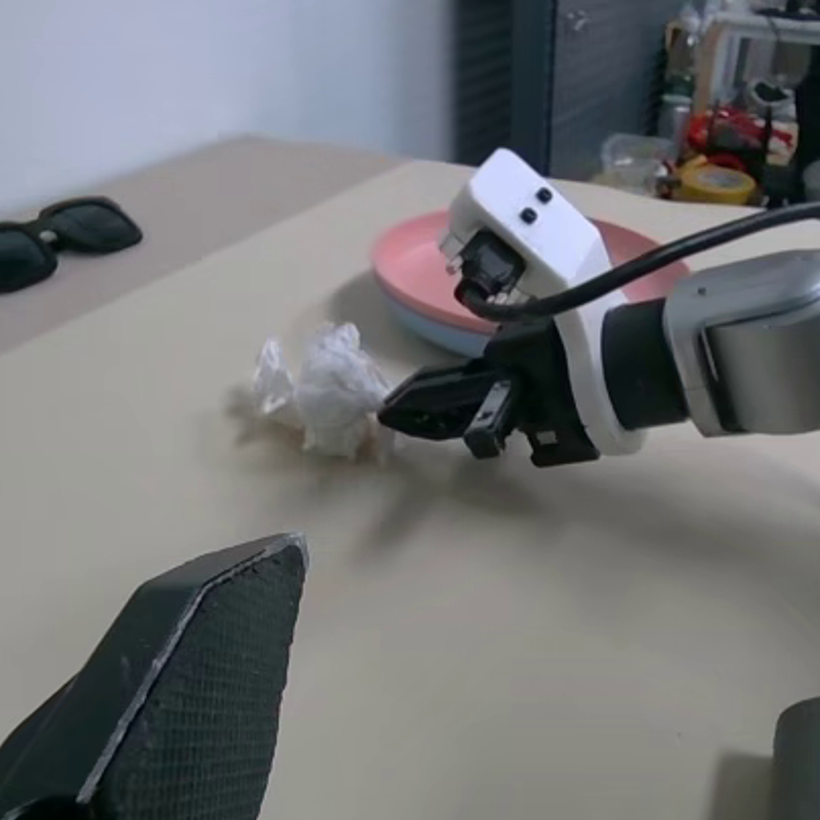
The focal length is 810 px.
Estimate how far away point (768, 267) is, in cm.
27.8
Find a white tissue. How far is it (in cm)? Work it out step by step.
Pixel: (332, 401)
Endpoints: (319, 331), (324, 453)
Apparent size = √((324 - 319)² + (453 - 331)²) = 122 px
Actual size ≈ 5.9 cm
Depth = focal length × actual size / apparent size = 810 × 5.9 / 122 = 39.2 cm
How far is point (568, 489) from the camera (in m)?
0.351
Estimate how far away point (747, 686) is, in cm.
26.8
